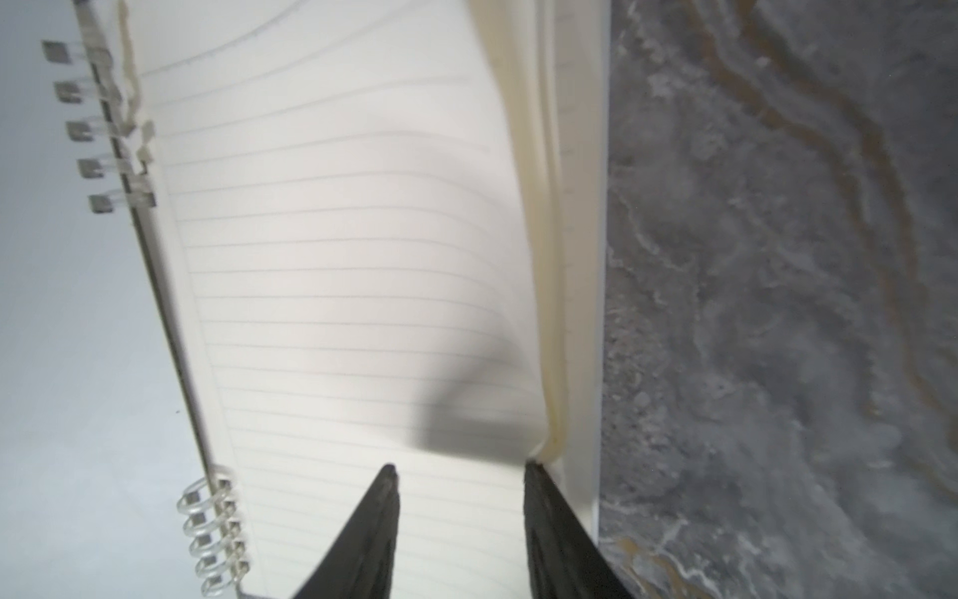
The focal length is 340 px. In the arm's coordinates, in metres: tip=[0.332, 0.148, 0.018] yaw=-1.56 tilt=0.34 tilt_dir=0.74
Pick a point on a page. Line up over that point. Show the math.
Page: at (341, 219)
Where the gripper would land: (474, 460)
Offset right in the picture ≈ -0.035 m
Offset up in the picture ≈ 0.068 m
Picture right, in the arm's axes = (cos(yaw), sin(yaw)) = (cos(-1.56), sin(-1.56)) = (0.011, -1.000)
Picture up, in the arm's axes = (-sin(yaw), cos(yaw)) = (1.000, 0.011)
Move = offset right · picture right + offset up · picture up = -0.035 · (0.011, -1.000) + 0.068 · (1.000, 0.011) = (0.068, 0.036) m
New position = tip + move = (0.332, 0.148) + (0.068, 0.036) = (0.400, 0.184) m
Length of the move = √(0.068² + 0.036²) = 0.077 m
Lined up before moving (within 0.02 m)? 0.077 ≥ 0.02, so no
